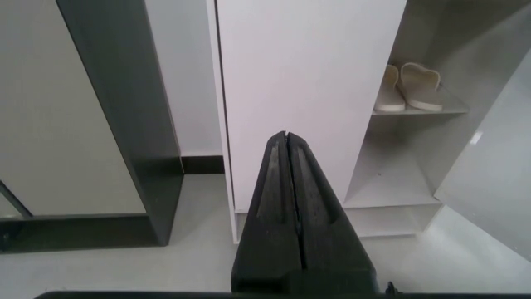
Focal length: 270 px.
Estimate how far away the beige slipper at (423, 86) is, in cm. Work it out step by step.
Real size ~ 7.7 cm
Opposite edges: (398, 86), (438, 86)
Size in the image = 438 - 398 = 40 px
Depth = focal length * real size / size in the image = 270 * 7.7 / 40 = 52.0 cm
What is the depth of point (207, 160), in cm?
74.3
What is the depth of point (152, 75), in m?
0.54
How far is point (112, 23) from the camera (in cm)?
38.8
